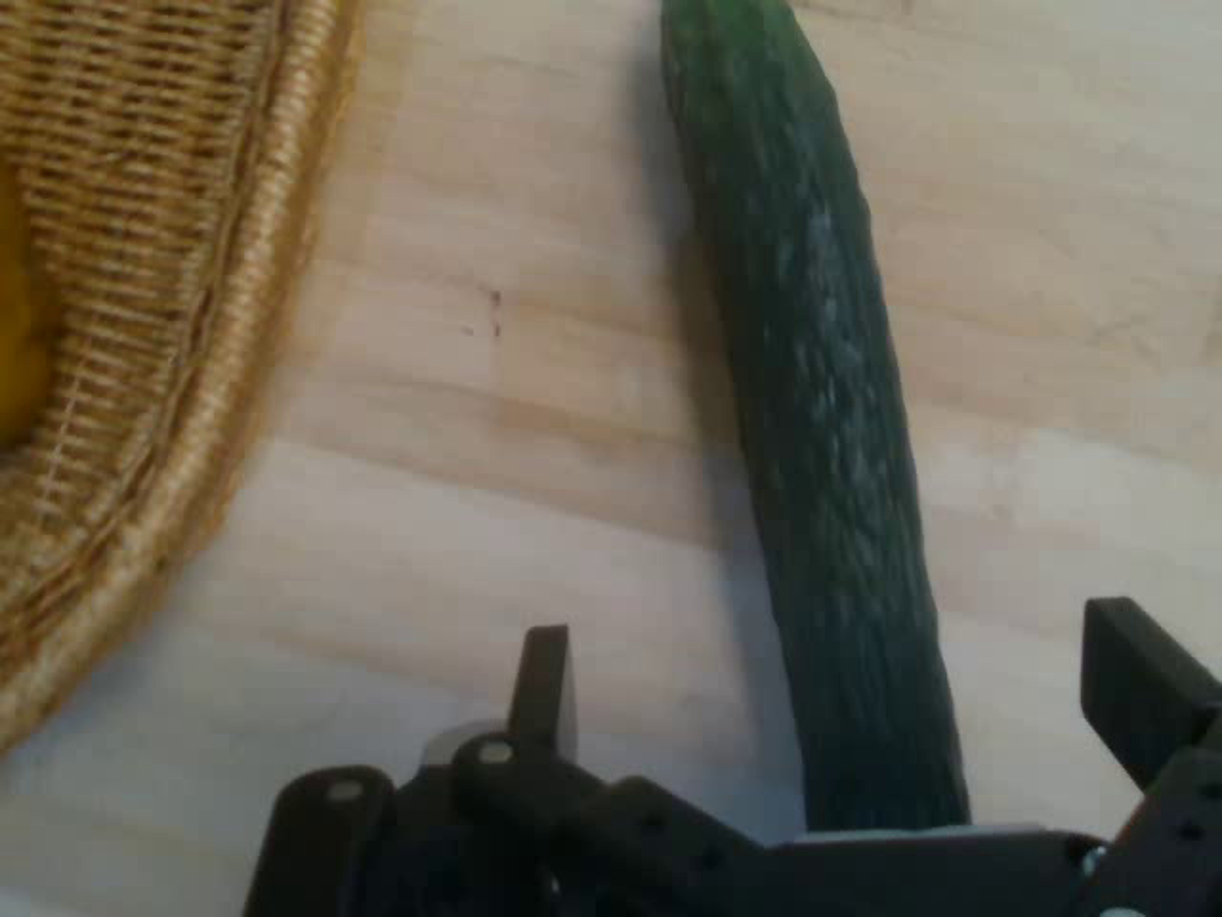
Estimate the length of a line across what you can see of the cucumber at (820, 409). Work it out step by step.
Actual span ~ 3.5 cm
Endpoints: (739, 426), (902, 394)
Span in the image = sqrt((902 - 739)**2 + (426 - 394)**2) = 166 px
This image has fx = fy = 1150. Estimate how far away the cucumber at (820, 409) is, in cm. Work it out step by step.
Distance from the camera = focal length * actual span / span in the image = 1150 * 3.5 / 166 = 24.2 cm
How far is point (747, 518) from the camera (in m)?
0.28
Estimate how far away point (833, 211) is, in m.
0.24
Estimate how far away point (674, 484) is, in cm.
28.3
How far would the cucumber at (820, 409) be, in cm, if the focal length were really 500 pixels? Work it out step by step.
Distance from the camera = focal length * actual span / span in the image = 500 * 3.5 / 166 = 10.5 cm
